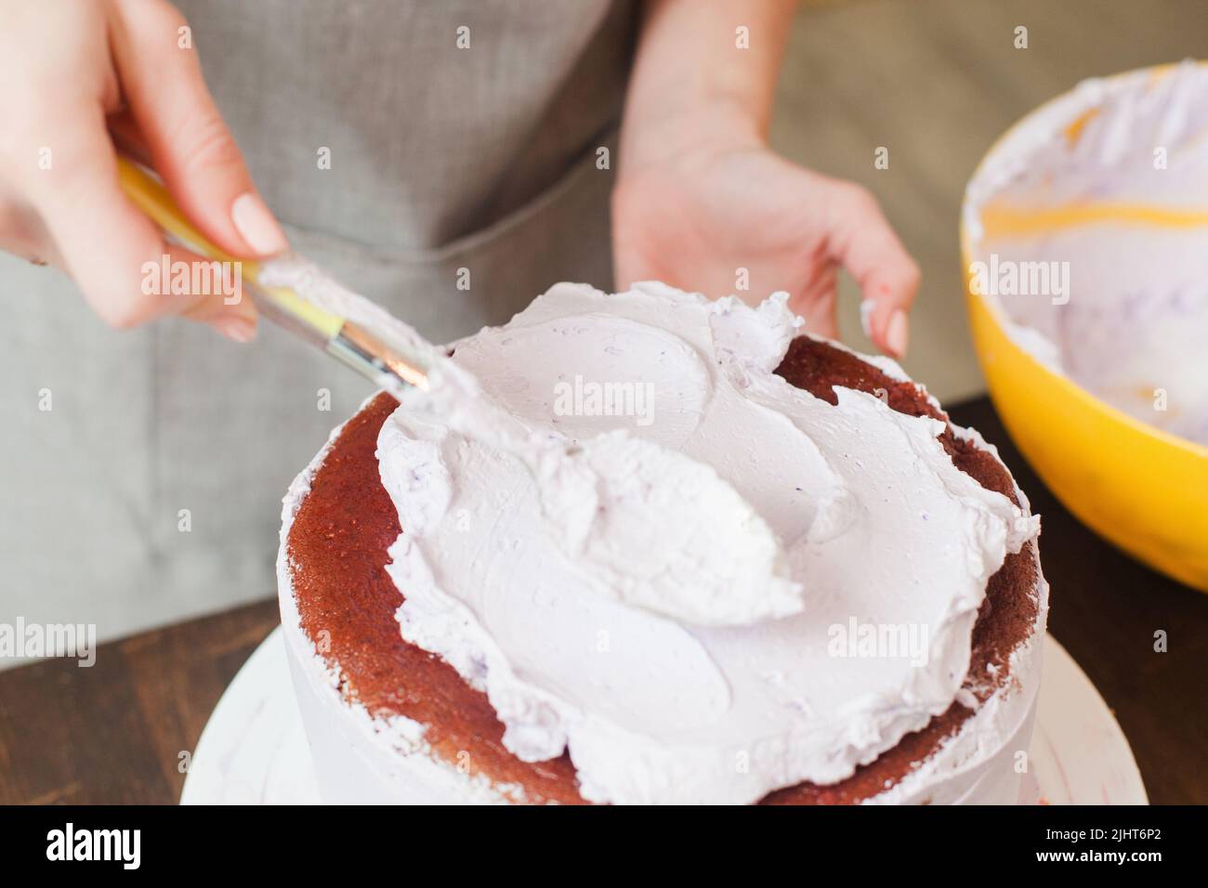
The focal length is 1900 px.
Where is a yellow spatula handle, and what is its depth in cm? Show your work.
Location: (204, 246)
Opposite edges: (117, 172), (334, 336)
Size in the image = sqrt((334 - 117)**2 + (336 - 172)**2) = 272 px
Physical size ~ 7.0 cm
Distance = focal length * physical size / size in the image = 1900 * 7.0 / 272 = 48.9 cm
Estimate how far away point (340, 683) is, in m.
0.491
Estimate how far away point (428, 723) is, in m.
0.481
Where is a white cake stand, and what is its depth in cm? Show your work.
Location: (282, 758)
Opposite edges: (202, 743), (1130, 750)
Size in the image = sqrt((1130 - 202)**2 + (750 - 743)**2) = 928 px
Physical size ~ 27.5 cm
Distance = focal length * physical size / size in the image = 1900 * 27.5 / 928 = 56.3 cm
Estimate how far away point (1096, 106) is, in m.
0.700
